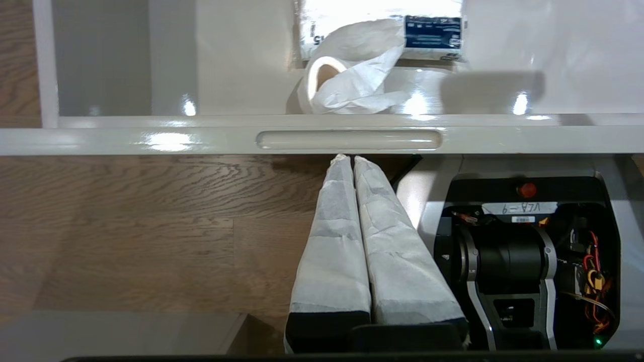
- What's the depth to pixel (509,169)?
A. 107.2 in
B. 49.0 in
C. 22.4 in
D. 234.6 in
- C. 22.4 in
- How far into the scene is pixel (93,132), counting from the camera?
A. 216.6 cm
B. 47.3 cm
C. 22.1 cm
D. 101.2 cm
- C. 22.1 cm
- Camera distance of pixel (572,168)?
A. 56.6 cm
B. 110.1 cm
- A. 56.6 cm
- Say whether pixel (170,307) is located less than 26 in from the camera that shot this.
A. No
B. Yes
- A. No
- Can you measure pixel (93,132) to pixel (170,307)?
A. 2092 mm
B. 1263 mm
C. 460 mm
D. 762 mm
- D. 762 mm
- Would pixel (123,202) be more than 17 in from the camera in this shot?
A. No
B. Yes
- B. Yes
